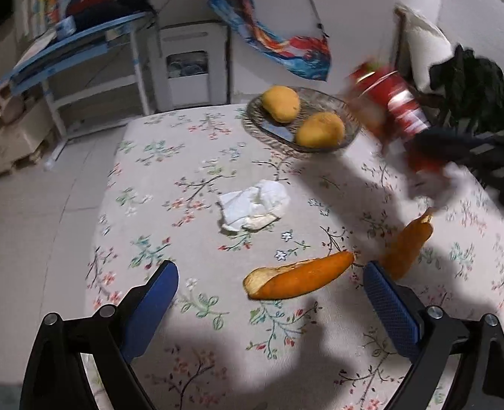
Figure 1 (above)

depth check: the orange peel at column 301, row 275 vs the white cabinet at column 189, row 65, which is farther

the white cabinet

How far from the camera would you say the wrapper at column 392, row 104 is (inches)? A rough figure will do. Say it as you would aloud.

five inches

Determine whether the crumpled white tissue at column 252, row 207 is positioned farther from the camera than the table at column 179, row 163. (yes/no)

no

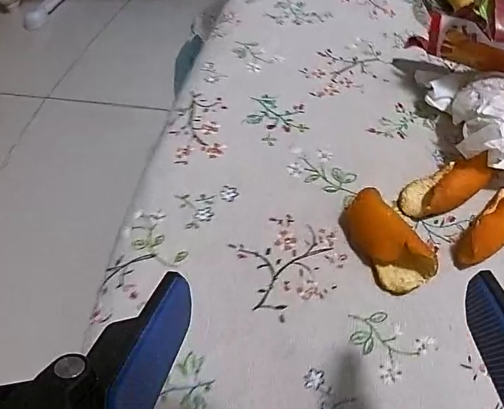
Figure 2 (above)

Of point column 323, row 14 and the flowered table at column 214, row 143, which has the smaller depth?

the flowered table at column 214, row 143

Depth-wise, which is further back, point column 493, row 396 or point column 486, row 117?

point column 486, row 117

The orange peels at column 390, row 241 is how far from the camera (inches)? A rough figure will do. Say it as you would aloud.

eight inches

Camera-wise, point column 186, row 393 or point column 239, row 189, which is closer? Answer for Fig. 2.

point column 186, row 393

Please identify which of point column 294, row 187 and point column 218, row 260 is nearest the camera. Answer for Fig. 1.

point column 218, row 260

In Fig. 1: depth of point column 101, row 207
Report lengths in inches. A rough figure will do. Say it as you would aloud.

seven inches

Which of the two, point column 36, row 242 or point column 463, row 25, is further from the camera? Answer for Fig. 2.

point column 36, row 242

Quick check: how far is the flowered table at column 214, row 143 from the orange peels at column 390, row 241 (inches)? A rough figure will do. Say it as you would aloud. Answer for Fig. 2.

four inches

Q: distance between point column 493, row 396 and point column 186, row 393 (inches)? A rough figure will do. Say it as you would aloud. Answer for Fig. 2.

five inches

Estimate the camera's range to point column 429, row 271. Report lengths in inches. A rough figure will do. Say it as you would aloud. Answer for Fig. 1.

six inches

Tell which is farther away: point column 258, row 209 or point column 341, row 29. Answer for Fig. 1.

point column 341, row 29

